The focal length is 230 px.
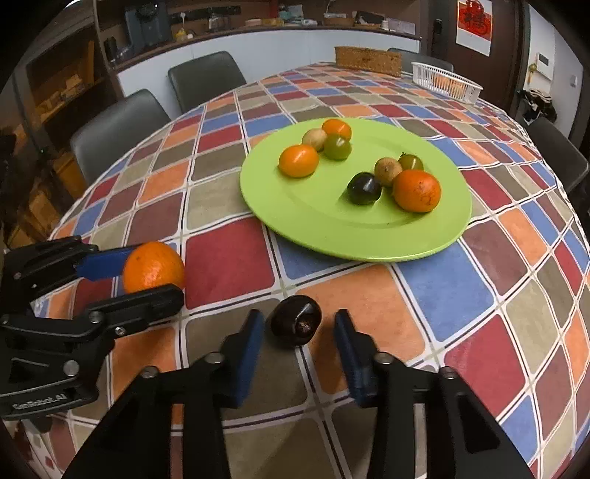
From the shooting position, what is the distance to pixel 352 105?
34.0cm

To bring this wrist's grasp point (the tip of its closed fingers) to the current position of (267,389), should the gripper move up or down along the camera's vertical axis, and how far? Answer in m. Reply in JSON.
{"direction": "down", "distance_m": 0.039}

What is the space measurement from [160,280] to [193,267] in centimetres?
6.2

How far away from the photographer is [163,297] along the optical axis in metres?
0.096

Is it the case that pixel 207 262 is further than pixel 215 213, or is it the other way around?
pixel 215 213

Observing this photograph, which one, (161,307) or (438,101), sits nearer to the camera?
(161,307)

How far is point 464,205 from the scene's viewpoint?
0.155 meters

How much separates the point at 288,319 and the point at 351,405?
0.201 ft

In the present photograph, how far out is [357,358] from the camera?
0.078 meters

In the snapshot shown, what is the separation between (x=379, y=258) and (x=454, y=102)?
653 millimetres

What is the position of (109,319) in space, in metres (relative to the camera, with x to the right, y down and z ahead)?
(-0.083, 0.029, 0.071)

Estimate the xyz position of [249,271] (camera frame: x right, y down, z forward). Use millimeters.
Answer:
(-35, 12, 157)

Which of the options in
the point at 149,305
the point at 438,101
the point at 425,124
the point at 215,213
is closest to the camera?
the point at 149,305

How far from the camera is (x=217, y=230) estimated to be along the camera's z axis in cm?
18.1

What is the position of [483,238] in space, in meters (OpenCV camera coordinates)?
(0.171, -0.014, 0.158)

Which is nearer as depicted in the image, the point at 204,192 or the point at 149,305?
the point at 149,305

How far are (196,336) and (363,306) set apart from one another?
0.356ft

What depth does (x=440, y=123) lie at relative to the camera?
308mm

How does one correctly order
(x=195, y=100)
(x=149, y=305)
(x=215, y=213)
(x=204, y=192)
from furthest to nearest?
(x=195, y=100), (x=204, y=192), (x=215, y=213), (x=149, y=305)

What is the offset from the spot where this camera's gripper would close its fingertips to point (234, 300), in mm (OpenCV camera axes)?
(-43, -6, 15)

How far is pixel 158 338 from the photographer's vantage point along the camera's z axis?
0.424ft

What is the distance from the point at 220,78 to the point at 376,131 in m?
0.991

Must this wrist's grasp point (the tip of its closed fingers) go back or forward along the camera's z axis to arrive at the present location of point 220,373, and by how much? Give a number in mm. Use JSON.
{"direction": "back", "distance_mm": 59}

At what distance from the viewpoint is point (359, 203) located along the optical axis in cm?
17.7

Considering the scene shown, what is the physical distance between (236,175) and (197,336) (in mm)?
166

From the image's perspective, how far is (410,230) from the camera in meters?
0.150

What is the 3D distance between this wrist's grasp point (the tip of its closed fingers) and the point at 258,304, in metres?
0.030
